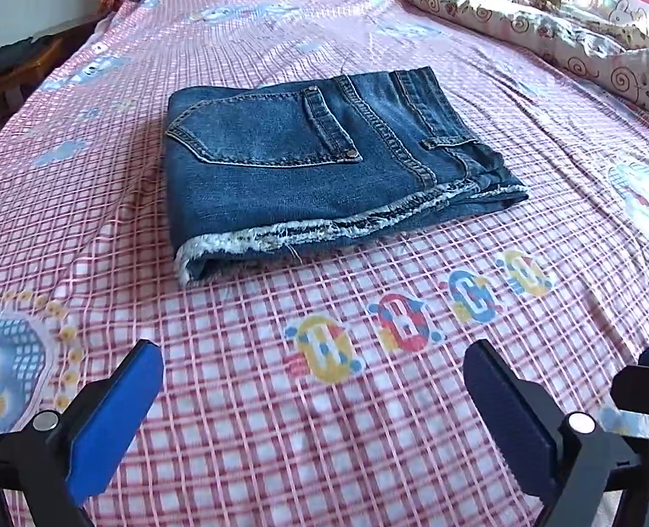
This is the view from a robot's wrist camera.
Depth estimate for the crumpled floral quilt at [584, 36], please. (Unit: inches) about 22.0in
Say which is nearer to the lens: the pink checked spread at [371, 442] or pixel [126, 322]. the pink checked spread at [371, 442]
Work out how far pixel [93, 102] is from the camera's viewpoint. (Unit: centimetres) about 39.7cm
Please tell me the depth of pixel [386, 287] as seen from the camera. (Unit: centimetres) about 21.4cm
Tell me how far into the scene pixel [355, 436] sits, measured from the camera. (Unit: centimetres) about 15.7cm
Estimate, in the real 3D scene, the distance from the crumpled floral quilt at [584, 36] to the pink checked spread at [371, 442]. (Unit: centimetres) about 89.5cm
